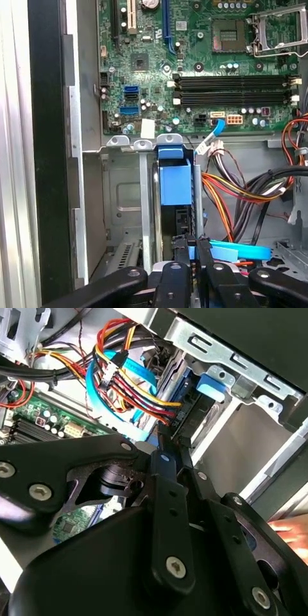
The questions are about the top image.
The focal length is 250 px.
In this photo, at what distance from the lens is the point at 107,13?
315mm

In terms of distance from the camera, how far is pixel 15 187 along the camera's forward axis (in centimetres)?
33.8

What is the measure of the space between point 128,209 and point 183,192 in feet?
0.569

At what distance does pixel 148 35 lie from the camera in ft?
1.040

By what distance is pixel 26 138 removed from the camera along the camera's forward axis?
1.112ft

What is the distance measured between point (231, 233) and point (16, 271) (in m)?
0.280

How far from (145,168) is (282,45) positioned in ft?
0.804

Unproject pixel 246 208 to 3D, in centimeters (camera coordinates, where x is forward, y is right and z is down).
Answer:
(26.8, 10.1, 5.9)

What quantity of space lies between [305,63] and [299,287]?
1.048ft

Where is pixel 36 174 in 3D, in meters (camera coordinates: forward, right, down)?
(0.158, -0.070, 0.012)

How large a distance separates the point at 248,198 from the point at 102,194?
17.6 cm

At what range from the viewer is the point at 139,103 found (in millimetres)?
314

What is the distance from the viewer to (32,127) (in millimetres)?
158

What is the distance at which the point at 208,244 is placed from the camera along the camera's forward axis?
0.150m

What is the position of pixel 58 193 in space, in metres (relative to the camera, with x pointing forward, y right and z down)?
(0.157, -0.057, 0.024)

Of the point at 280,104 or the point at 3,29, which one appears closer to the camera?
the point at 280,104

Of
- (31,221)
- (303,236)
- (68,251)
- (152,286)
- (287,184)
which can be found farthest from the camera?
(31,221)

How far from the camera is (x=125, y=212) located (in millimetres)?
331

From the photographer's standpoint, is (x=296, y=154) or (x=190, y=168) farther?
(x=296, y=154)

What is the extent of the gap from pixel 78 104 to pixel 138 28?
0.199m

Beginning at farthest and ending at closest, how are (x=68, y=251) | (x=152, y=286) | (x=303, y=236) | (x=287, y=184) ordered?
(x=303, y=236), (x=287, y=184), (x=68, y=251), (x=152, y=286)

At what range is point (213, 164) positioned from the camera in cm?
31.9
